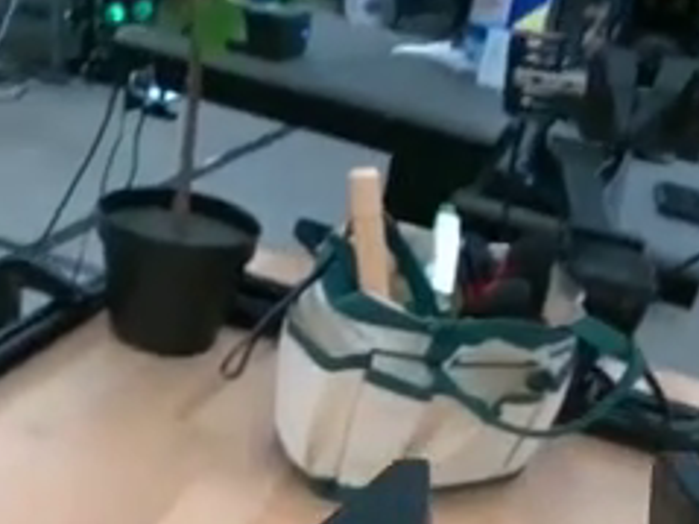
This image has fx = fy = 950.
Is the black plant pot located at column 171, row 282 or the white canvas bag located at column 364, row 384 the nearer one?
The white canvas bag.
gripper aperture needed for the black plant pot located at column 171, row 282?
9.5cm.
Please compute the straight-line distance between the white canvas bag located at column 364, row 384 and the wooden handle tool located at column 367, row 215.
9.7cm.
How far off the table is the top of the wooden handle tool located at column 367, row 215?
20.4cm.
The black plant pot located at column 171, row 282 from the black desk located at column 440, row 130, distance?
46.4cm.
